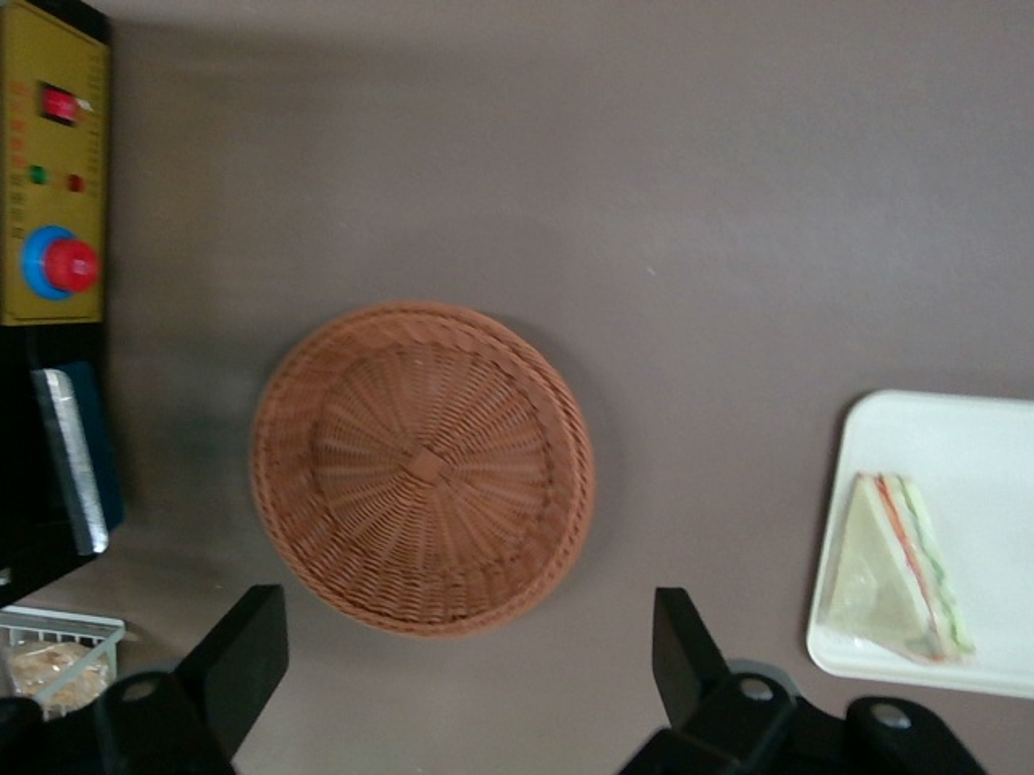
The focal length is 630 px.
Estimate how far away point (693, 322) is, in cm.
52.7
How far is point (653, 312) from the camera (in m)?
0.53
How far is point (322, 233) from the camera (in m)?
0.54
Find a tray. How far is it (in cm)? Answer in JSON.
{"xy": [963, 448], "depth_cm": 52.4}
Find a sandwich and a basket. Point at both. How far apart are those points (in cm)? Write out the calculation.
Sandwich: pixel (892, 598), depth ~ 55.0 cm
Basket: pixel (425, 472), depth ~ 56.3 cm
Difference in the image plane ~ 42.8 cm
Depth difference = 56.3 - 55.0 = 1.3 cm
Total distance = sqrt(difference in the image plane**2 + depth difference**2) = sqrt(42.8**2 + 1.3**2) = 42.8 cm
